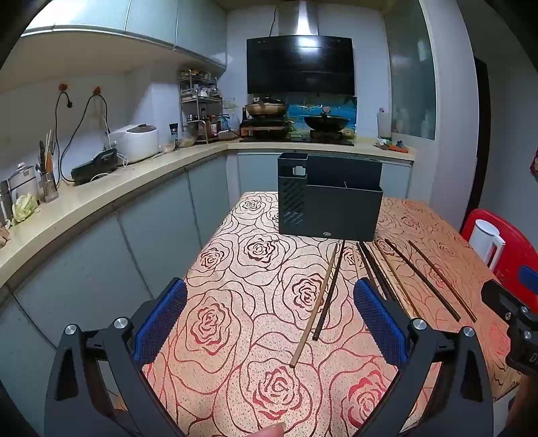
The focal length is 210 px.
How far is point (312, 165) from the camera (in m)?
0.40
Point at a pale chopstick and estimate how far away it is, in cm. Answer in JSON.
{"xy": [317, 304], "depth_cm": 26.7}
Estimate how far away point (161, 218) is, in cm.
73.6
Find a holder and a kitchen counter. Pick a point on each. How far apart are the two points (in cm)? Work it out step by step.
Holder: pixel (331, 202), depth ≈ 38.6 cm
Kitchen counter: pixel (101, 195), depth ≈ 43.7 cm
Difference in the image plane ≈ 59.1 cm
Depth difference = 43.7 - 38.6 = 5.1 cm
Distance = sqrt(difference in the image plane^2 + depth difference^2) = sqrt(59.1^2 + 5.1^2) = 59.3 cm
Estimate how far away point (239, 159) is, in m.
1.27
